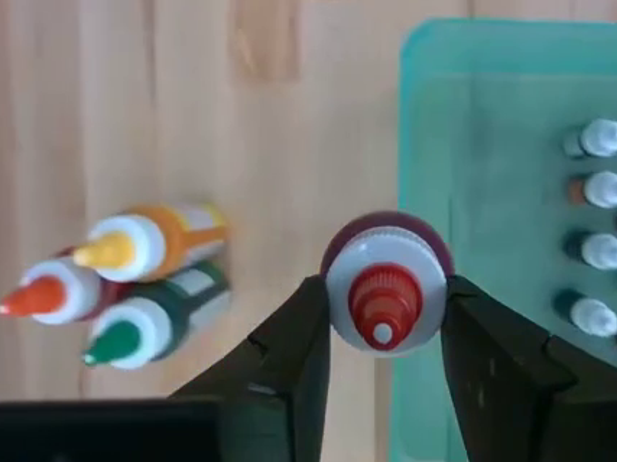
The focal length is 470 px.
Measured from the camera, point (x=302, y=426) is 69 millimetres away.
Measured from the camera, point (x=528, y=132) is 263 millimetres away.
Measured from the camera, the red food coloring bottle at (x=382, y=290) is 93 millimetres away.
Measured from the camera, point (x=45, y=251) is 306 millimetres away.
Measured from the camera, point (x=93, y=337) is 191 millimetres away.
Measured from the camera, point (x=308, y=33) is 275 millimetres away.
